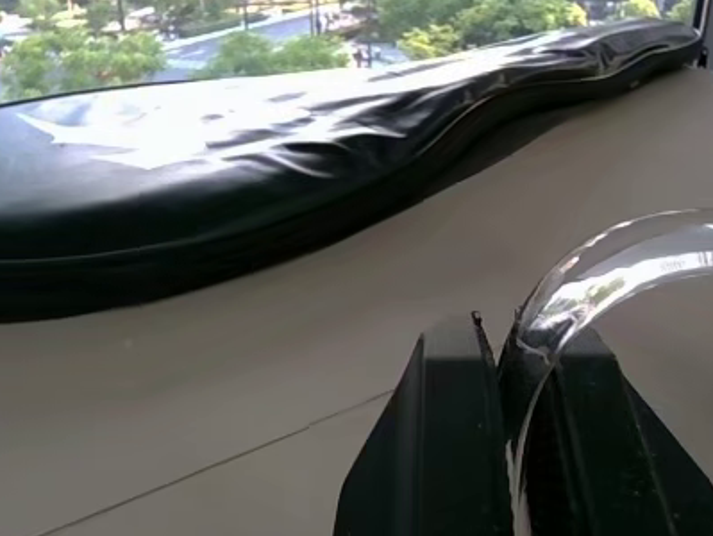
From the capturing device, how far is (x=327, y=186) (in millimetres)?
278

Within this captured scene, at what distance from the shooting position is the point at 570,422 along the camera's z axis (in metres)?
0.069

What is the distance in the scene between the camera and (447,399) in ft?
0.236

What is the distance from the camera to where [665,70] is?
524 mm

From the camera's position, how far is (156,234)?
242mm

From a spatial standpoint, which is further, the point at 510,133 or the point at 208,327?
the point at 510,133

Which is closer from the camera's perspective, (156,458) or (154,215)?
(156,458)

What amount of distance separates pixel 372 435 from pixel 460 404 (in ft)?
0.034

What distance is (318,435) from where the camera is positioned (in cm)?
18.6

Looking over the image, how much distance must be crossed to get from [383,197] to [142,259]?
102 millimetres

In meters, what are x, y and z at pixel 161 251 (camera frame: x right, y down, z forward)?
(-0.062, -0.005, 0.238)

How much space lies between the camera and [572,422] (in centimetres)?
6.8

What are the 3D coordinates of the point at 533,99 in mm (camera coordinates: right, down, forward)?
(101, -95, 397)

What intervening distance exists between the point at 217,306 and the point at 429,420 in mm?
181

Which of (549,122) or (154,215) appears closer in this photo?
(154,215)

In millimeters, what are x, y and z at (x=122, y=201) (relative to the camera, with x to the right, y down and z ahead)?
(-79, -23, 254)

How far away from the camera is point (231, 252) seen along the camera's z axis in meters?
0.250

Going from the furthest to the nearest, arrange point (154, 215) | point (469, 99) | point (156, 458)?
point (469, 99), point (154, 215), point (156, 458)

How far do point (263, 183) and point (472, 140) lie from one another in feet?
0.447

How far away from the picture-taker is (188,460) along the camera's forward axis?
0.180 m

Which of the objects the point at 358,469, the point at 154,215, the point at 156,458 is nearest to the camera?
the point at 358,469

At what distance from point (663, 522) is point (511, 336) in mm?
30
